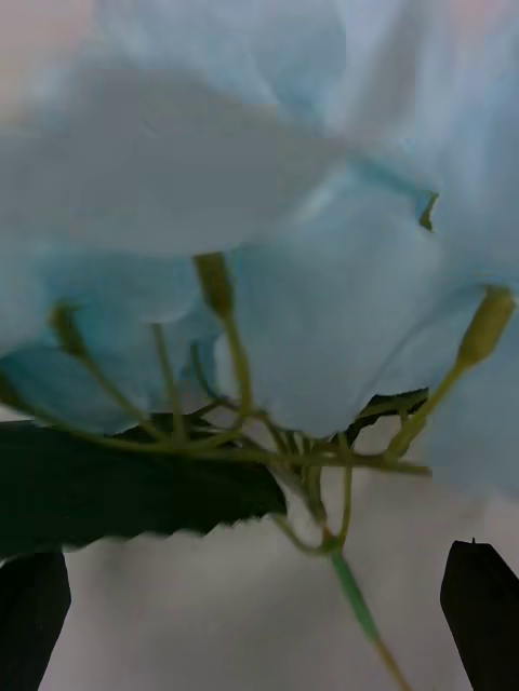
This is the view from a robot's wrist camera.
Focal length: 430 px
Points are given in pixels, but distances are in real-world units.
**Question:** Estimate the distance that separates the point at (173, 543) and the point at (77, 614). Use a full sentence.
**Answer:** The distance of the point at (173, 543) from the point at (77, 614) is about 1.3 in.

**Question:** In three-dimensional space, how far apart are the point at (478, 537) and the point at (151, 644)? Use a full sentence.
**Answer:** Measured point to point, the point at (478, 537) and the point at (151, 644) are 4.7 in apart.

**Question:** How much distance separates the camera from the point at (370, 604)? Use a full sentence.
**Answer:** Seen from the camera, the point at (370, 604) lies at a depth of 5.7 in.

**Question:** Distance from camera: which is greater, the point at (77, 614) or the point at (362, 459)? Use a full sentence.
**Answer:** Between the point at (77, 614) and the point at (362, 459), the greater distance from the camera belongs to the point at (362, 459).

